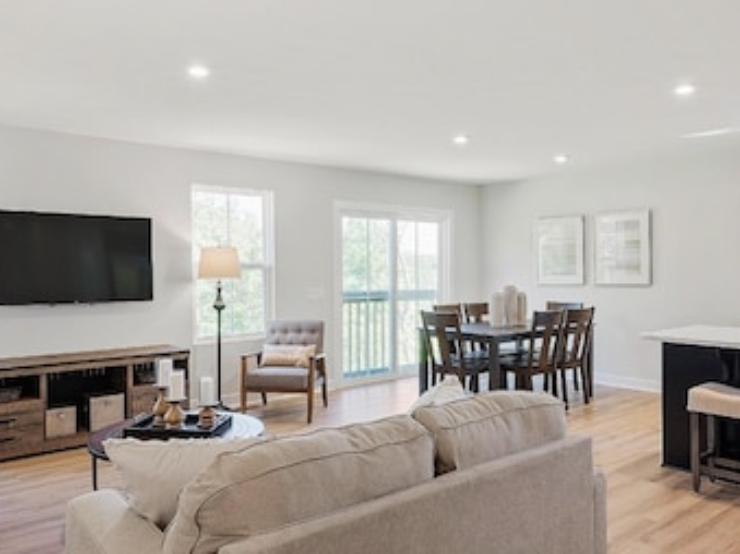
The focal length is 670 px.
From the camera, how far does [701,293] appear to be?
6.52 metres

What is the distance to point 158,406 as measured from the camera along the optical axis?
353 centimetres

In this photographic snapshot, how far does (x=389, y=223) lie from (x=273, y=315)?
1.91 metres

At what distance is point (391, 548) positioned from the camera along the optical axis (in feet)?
5.20

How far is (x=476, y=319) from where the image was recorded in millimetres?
7119

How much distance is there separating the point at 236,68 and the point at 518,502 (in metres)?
2.65

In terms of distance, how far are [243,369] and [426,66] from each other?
320 cm

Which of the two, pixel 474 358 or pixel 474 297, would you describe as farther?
pixel 474 297

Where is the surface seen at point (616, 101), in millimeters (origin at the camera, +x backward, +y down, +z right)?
(-4365, -1145, 1601)

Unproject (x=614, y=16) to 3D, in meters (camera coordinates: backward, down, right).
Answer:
(-2.90, -1.13, 1.05)

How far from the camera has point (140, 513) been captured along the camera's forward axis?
1.78 m

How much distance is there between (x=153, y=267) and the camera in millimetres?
5673

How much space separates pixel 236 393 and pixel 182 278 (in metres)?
1.26

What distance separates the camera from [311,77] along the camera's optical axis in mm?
3716

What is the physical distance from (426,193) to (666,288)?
2.81 metres

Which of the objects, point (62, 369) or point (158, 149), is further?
point (158, 149)

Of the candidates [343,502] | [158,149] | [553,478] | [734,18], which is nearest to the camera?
[343,502]

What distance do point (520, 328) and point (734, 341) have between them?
2.29 metres

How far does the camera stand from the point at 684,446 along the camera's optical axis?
4.22 metres

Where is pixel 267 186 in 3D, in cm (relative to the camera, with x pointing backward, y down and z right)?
(-643, -88, -100)

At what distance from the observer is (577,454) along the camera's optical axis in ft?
7.08

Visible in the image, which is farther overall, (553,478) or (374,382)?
(374,382)

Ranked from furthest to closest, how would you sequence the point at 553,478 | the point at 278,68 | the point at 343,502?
1. the point at 278,68
2. the point at 553,478
3. the point at 343,502
